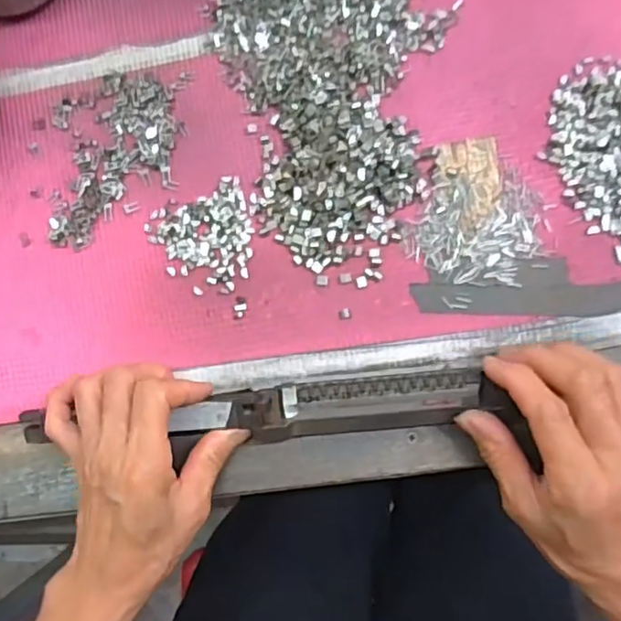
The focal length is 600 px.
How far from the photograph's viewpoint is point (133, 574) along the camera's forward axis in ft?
0.97

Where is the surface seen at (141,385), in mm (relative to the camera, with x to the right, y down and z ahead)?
(-92, 41, 311)

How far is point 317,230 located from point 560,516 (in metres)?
0.21

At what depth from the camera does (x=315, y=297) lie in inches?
14.85

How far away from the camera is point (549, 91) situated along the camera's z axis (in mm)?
418

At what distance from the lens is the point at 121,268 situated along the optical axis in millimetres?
375

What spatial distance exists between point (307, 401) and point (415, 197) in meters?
0.14

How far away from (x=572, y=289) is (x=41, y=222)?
12.91 inches

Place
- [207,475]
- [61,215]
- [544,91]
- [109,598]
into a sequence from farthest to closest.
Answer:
[544,91] → [61,215] → [207,475] → [109,598]

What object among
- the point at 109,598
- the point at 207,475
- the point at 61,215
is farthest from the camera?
the point at 61,215

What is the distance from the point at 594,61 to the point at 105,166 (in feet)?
1.01

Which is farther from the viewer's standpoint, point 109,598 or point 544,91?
point 544,91

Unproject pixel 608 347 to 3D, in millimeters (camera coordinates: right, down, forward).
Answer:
(168, 25, 382)

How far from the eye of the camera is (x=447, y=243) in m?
0.39

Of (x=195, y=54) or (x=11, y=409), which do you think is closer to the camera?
(x=11, y=409)

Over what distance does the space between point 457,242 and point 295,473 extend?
0.557 ft

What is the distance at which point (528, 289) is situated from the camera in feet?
1.26

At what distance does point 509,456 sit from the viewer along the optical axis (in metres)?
0.34

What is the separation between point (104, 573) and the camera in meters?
0.29

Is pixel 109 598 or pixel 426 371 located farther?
pixel 426 371

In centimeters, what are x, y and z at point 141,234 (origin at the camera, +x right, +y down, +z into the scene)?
(-11.0, -4.7, 38.1)

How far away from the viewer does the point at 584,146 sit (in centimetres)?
40.3

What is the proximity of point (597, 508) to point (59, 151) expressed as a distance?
0.37 meters
